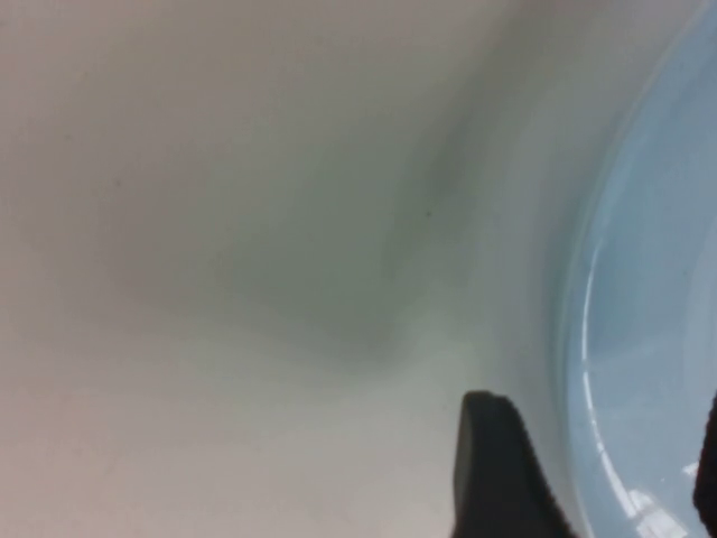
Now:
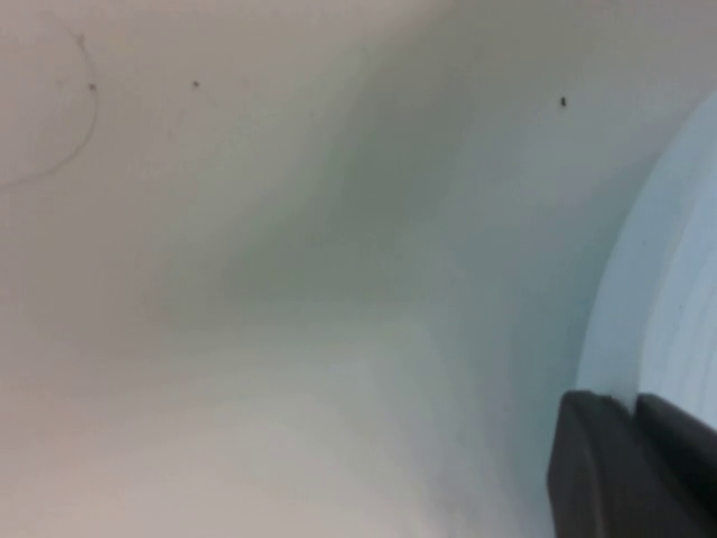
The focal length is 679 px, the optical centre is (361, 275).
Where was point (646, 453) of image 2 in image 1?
on the gripper
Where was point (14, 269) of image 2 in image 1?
out of view
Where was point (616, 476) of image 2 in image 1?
on the gripper
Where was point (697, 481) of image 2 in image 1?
on the gripper
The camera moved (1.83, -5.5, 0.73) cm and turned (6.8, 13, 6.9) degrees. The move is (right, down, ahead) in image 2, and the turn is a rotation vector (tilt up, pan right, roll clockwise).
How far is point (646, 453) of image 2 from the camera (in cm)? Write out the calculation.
In image 1: it moves with the camera, so can't triangulate
Depth by eye ≈ 9.2 cm
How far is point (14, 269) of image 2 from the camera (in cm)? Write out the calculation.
In image 1: out of view, so can't triangulate
Depth by eye ≈ 13.3 cm
